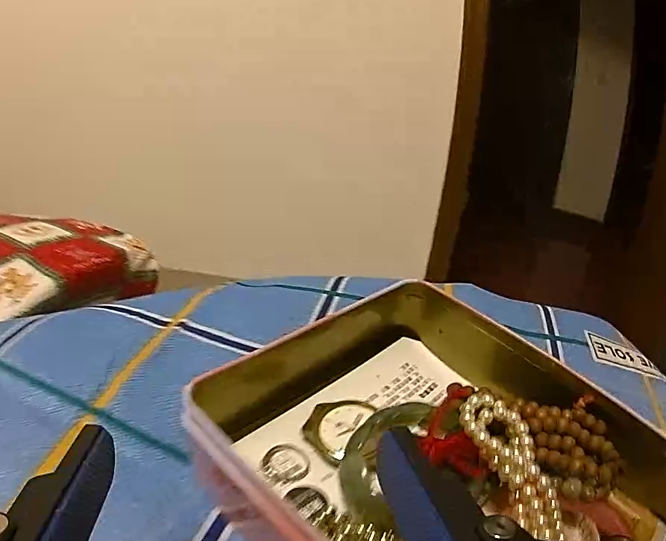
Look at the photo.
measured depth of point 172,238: 1.355m.
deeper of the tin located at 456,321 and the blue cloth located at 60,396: The tin.
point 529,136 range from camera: 2.590m.
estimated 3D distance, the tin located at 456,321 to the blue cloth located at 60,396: 0.210m.
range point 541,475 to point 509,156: 2.809m.
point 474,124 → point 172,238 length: 0.945m.
